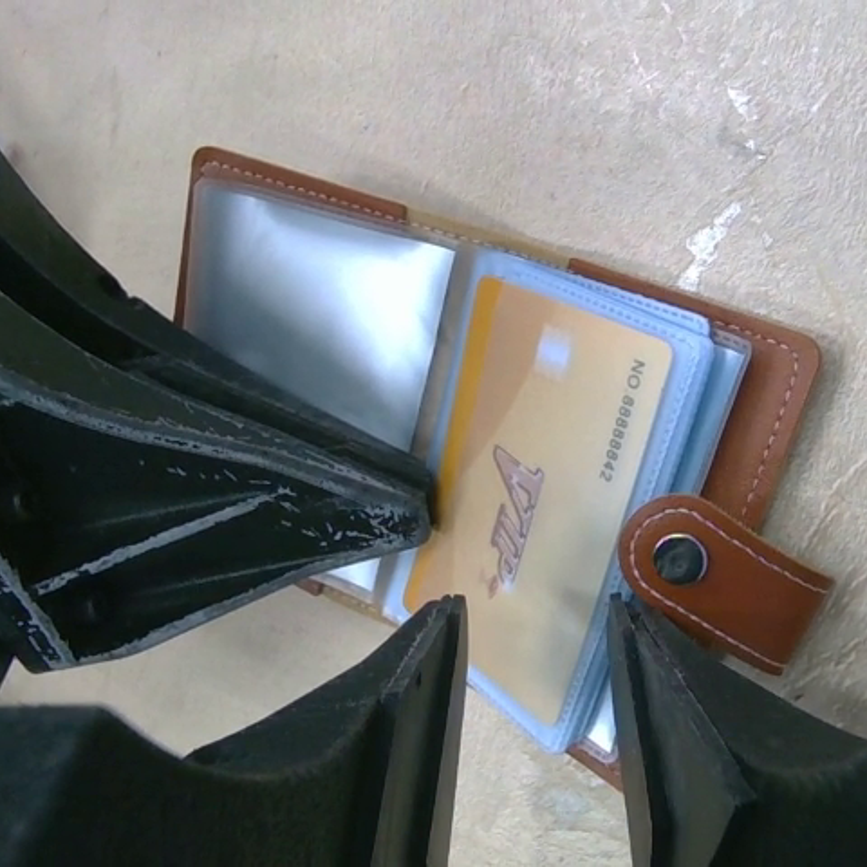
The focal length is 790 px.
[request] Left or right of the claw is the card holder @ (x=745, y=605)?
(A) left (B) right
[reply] B
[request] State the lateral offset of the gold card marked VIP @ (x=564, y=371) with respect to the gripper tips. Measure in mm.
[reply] 5 millimeters right
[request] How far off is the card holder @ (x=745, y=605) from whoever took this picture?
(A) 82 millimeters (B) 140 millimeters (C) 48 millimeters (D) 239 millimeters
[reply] B
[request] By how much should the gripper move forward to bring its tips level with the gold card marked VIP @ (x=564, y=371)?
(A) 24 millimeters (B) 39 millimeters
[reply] B
